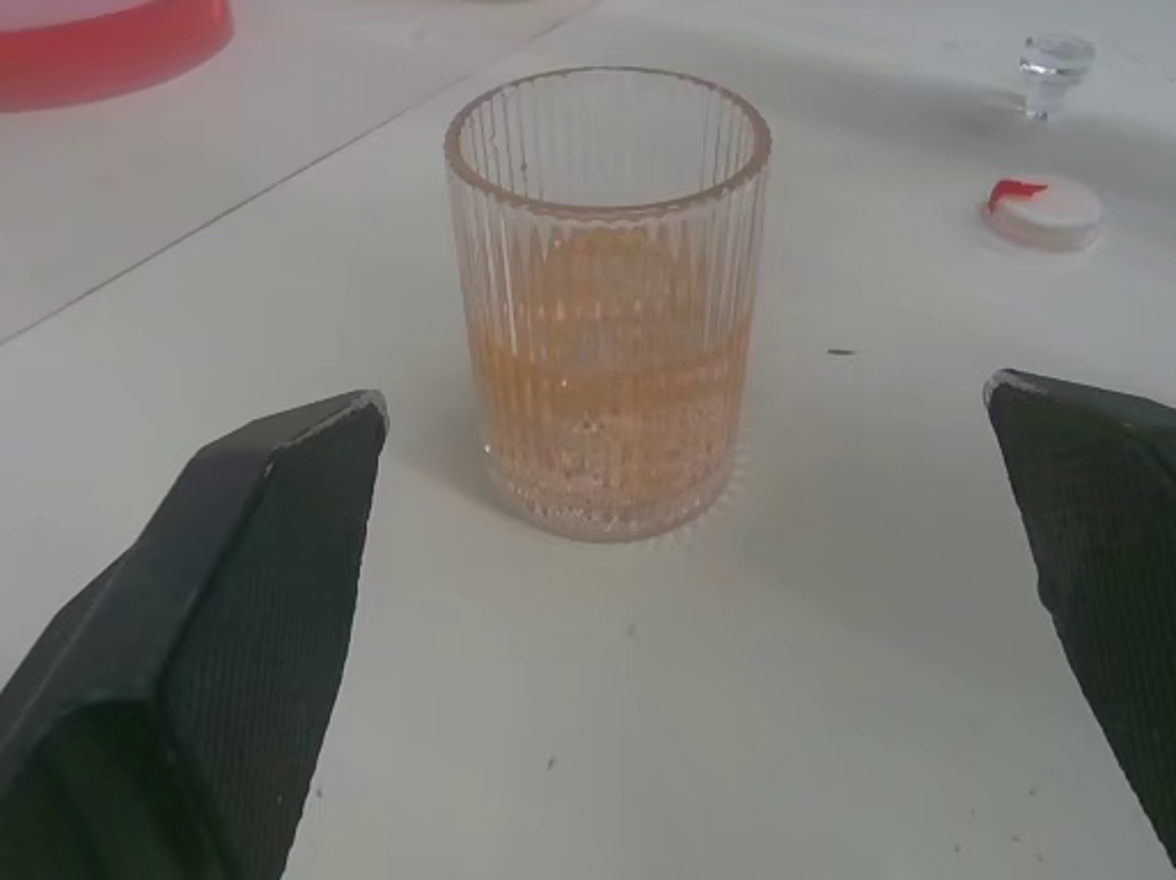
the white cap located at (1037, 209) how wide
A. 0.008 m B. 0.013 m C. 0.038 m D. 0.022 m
C.
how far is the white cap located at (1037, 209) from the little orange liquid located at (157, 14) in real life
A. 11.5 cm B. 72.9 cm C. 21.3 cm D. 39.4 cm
D.
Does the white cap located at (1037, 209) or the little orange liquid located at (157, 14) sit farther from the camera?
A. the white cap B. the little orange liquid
B.
